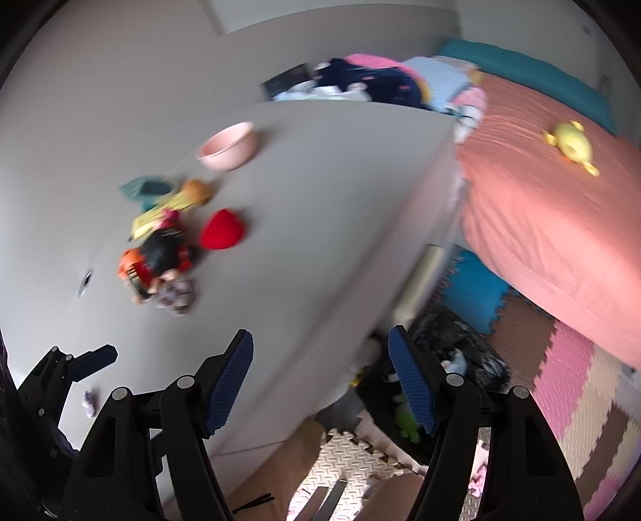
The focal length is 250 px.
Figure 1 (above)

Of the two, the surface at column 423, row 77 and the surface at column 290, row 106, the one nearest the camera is the surface at column 290, row 106.
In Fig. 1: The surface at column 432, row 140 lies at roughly 249 mm from the camera.
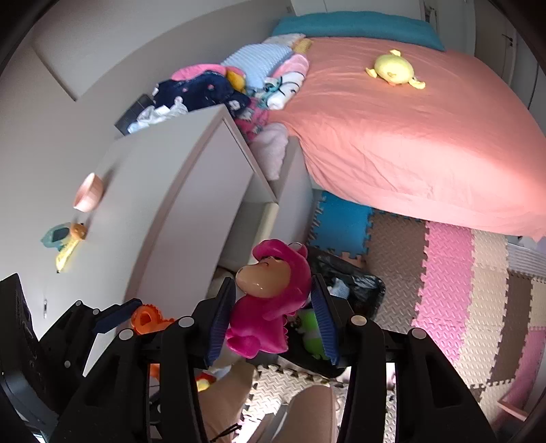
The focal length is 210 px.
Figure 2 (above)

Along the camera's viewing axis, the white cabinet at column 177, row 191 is 265 mm out.
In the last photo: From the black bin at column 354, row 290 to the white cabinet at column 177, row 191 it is 617 mm.
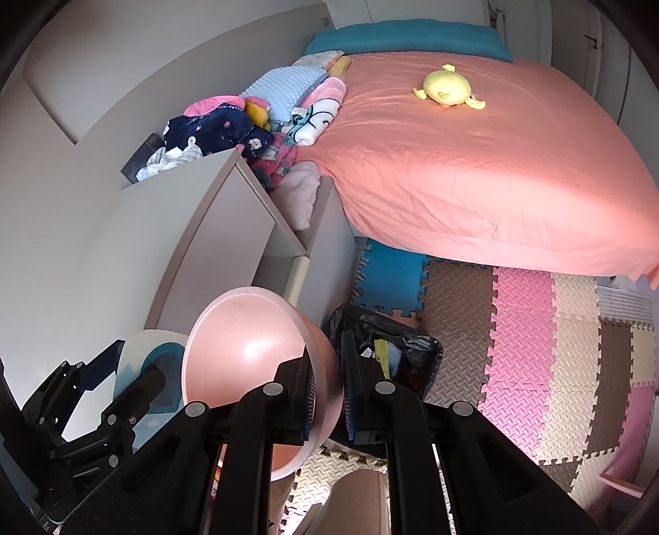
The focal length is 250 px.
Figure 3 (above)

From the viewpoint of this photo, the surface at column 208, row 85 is 690 mm away.
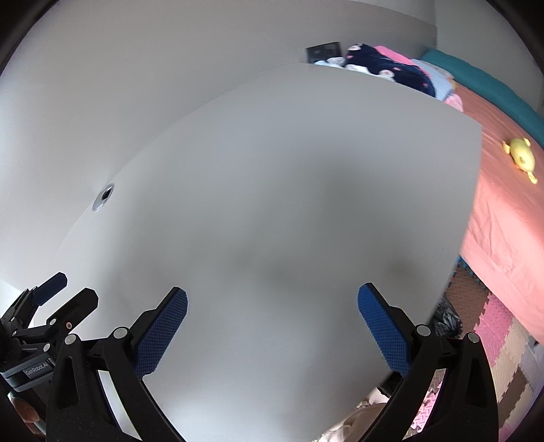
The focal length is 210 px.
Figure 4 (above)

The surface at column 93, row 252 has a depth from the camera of 230 mm.
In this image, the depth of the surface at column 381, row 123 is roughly 233 mm.
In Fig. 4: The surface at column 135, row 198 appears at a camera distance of 262 mm.
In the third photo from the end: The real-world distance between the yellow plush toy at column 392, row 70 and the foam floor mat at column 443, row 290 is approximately 949 mm.
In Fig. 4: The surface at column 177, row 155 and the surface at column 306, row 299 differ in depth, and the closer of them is the surface at column 306, row 299.
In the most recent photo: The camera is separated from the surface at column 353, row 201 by 181 mm.
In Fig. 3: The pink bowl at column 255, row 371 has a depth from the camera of 136 mm.
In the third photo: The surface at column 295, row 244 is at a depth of 558 mm.
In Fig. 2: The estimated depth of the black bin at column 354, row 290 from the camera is 651 mm.
